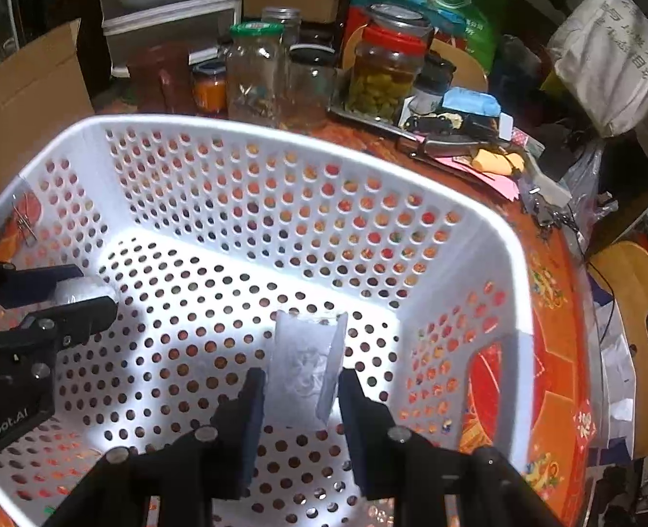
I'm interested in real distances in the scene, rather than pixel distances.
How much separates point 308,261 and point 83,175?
19.0cm

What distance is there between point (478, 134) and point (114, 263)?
46.6cm

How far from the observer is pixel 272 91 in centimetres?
29.8

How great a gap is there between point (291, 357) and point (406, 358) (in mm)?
109

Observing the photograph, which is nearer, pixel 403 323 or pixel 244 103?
pixel 403 323

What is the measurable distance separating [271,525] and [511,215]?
43.3 centimetres

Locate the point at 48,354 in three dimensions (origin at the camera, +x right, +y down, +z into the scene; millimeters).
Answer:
(-93, 27, 65)

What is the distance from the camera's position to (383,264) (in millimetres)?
198

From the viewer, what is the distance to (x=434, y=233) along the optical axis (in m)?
0.165

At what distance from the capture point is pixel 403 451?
0.223 feet

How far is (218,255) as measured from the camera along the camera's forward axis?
0.754 ft

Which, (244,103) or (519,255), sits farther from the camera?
(244,103)

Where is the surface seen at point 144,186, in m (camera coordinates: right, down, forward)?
(-0.136, -0.064, 0.196)

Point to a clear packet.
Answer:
(305, 369)

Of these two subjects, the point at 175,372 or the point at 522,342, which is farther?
the point at 175,372

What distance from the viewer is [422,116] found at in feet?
1.204

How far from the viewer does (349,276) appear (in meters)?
0.215

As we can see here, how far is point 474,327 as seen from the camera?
0.139 meters
